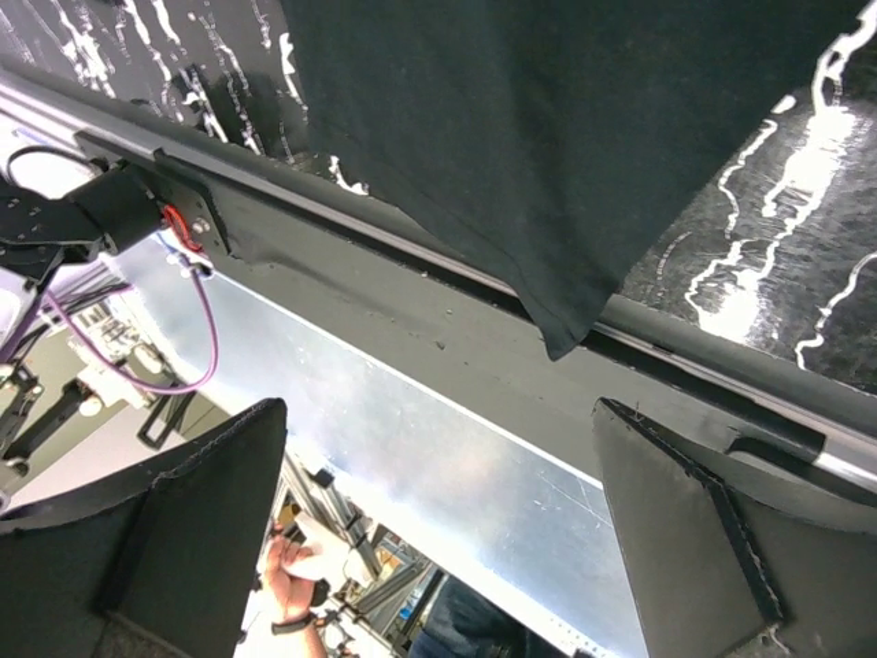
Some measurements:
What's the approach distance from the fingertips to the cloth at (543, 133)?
around 12.2 centimeters
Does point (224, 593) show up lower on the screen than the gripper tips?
yes
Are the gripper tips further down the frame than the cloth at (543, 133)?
yes
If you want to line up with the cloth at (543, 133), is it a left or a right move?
right
